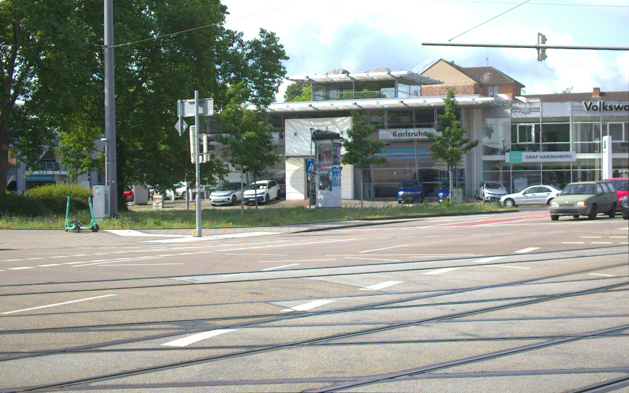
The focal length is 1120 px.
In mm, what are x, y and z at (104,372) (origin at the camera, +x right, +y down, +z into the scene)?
(-1706, 1467, 9200)

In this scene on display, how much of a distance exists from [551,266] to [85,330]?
10476 millimetres

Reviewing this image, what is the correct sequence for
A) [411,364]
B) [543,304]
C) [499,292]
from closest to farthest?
[411,364] < [543,304] < [499,292]

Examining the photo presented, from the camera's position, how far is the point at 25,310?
46.3 ft

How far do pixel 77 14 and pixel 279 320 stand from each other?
3962cm

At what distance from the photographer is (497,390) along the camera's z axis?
813cm

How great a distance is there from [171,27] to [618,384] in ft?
169

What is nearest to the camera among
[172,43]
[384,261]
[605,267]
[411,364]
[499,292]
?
[411,364]

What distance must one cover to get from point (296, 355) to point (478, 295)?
5.65 meters

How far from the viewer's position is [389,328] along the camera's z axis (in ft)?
38.5

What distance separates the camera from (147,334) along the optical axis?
1156cm

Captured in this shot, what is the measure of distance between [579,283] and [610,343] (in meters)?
6.29

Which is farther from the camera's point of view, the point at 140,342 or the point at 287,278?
the point at 287,278

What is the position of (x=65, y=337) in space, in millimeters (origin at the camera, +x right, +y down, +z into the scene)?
(-2524, 1466, 11448)

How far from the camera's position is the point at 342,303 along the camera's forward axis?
14288mm

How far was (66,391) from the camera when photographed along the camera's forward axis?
27.8ft

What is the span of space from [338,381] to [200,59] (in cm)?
4897

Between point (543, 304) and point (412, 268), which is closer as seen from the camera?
point (543, 304)

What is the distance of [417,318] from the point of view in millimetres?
12566

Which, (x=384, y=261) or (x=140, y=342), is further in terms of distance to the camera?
(x=384, y=261)

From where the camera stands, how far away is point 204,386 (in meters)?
8.44

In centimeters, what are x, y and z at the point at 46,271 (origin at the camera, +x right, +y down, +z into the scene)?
(-482, 143, 2033)

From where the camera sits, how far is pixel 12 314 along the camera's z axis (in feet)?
45.2
